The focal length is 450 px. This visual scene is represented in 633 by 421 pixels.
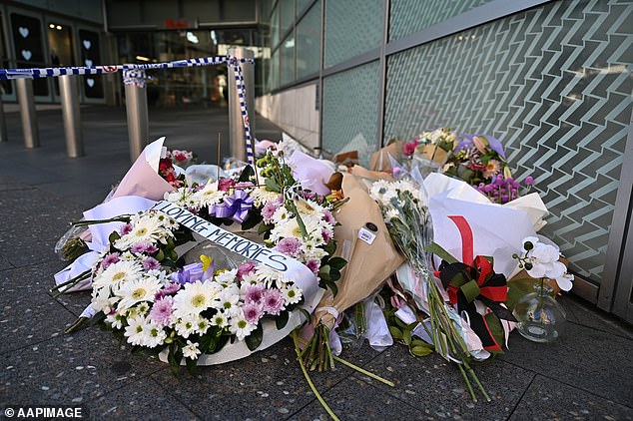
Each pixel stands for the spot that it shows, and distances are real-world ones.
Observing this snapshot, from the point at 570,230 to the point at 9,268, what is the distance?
120 inches

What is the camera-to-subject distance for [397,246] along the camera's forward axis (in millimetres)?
1929

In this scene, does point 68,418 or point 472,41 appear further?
point 472,41

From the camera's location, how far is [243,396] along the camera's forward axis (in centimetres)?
145

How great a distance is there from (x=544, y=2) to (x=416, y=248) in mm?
1707

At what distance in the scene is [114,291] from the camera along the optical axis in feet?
5.08

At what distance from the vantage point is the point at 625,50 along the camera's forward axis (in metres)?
2.10

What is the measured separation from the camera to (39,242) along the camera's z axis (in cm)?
288

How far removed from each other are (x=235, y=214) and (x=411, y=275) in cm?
82

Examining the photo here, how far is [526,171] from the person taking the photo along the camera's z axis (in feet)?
9.05

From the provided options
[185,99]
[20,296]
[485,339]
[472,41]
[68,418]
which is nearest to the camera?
[68,418]

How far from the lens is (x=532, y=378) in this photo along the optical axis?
1599mm

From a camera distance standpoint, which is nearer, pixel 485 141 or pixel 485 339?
pixel 485 339

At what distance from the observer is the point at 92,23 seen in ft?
65.4

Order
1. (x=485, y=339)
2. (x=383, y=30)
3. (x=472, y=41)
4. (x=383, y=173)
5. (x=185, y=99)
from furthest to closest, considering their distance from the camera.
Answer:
1. (x=185, y=99)
2. (x=383, y=30)
3. (x=472, y=41)
4. (x=383, y=173)
5. (x=485, y=339)

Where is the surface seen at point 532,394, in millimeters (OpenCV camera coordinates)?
(729, 621, 1509)

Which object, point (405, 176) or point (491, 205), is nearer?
point (491, 205)

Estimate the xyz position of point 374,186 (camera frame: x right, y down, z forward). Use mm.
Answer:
(293, -123, 2242)

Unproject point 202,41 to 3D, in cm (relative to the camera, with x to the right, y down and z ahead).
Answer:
(-583, -863, 2281)

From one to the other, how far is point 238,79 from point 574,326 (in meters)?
2.95

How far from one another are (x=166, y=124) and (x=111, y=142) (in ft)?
14.8

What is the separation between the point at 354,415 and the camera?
1377 mm

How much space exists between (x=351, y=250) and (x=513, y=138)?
162 cm
